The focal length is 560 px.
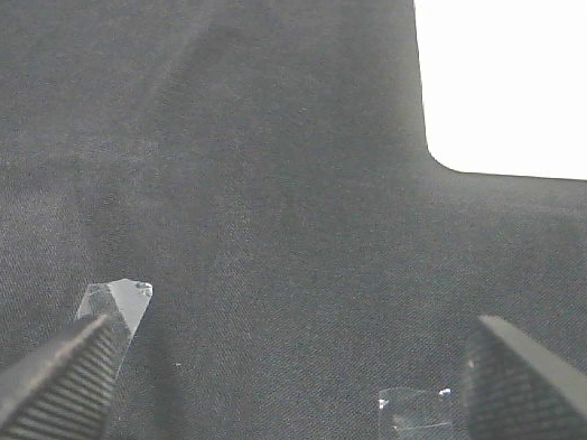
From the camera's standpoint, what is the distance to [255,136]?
52.1cm

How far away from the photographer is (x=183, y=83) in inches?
22.34

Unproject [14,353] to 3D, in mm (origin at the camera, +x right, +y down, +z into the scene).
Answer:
(-191, 91, 386)

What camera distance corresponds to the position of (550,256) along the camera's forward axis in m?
0.439

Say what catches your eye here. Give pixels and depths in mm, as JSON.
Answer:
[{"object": "black table cloth", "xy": [267, 164], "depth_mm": 499}]

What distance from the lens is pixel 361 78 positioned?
57.5 cm

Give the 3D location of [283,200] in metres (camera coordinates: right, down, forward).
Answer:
(-0.008, -0.016, 0.473)

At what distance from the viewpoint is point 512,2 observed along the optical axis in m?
0.646

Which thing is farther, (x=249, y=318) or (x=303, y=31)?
(x=303, y=31)

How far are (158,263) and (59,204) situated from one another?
10.8cm

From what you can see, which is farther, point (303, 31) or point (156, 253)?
point (303, 31)

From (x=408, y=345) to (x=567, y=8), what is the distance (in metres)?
0.468

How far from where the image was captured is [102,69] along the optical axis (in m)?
0.582

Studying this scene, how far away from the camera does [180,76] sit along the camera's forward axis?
57.5cm

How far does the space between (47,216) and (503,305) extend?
36.3 centimetres

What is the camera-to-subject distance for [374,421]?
360 millimetres

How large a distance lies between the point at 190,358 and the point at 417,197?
0.746 feet
